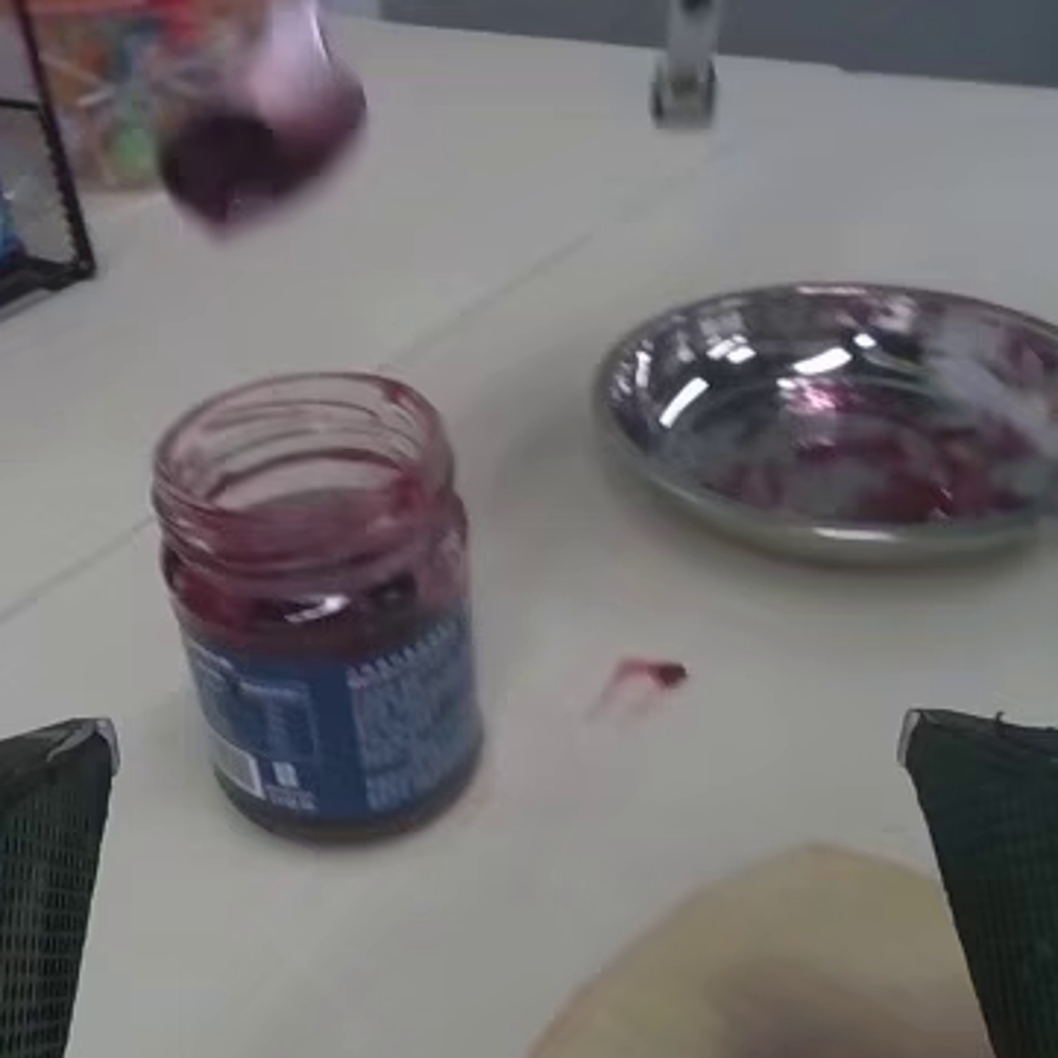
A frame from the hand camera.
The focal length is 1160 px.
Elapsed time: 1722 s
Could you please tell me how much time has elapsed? The elapsed time is 1722 s.
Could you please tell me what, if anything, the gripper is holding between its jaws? Nothing
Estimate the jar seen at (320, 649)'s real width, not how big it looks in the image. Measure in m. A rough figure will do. 0.05 meters
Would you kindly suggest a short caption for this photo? Open jar and metal dish on a white table
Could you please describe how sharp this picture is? The picture is rather soft, with noticeable blur on the items at the top left and bottom right.
